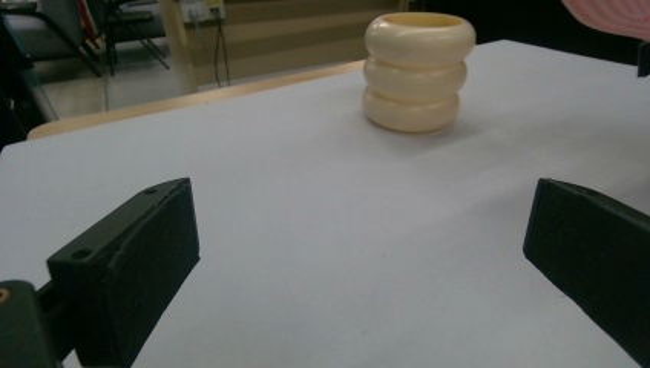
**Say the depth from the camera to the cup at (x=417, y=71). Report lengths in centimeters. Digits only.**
30.2

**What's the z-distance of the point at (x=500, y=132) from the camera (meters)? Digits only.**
0.342

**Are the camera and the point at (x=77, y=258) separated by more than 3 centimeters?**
Yep

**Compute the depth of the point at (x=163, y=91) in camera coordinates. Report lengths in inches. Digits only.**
95.5

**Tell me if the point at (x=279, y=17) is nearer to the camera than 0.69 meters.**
Nope

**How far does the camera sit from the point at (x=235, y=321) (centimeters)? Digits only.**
17.2

